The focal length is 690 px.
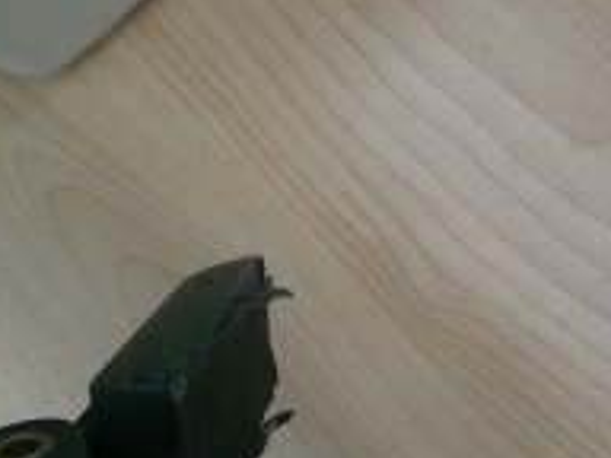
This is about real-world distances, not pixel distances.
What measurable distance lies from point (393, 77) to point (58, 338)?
120 mm

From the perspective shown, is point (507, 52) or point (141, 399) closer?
point (141, 399)

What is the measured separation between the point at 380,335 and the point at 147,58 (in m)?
0.104

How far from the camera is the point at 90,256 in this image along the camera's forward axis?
0.210m

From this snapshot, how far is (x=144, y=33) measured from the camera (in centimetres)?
21.4

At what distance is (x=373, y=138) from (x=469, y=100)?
29mm

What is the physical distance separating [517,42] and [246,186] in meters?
0.086

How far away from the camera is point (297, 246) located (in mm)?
197

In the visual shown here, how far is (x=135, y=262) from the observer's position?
0.207 meters

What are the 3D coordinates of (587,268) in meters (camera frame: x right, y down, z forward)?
(0.077, 0.011, 0.179)

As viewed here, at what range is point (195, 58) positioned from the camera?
0.210 m

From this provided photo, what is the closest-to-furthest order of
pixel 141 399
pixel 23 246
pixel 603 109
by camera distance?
pixel 141 399
pixel 603 109
pixel 23 246

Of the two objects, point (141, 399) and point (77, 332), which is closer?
point (141, 399)

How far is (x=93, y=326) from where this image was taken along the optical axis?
207 millimetres

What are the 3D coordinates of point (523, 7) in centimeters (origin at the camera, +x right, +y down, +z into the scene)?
(6.2, -6.3, 19.2)

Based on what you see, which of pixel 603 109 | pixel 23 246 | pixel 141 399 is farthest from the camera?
pixel 23 246

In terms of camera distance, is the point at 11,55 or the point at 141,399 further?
the point at 11,55

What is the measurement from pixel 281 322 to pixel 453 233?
0.054 meters

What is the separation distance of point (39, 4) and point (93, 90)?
3.3cm

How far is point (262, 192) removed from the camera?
201 mm

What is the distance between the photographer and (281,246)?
198 millimetres

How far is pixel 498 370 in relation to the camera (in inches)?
7.13

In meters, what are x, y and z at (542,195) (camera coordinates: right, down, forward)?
(0.065, -0.009, 0.184)
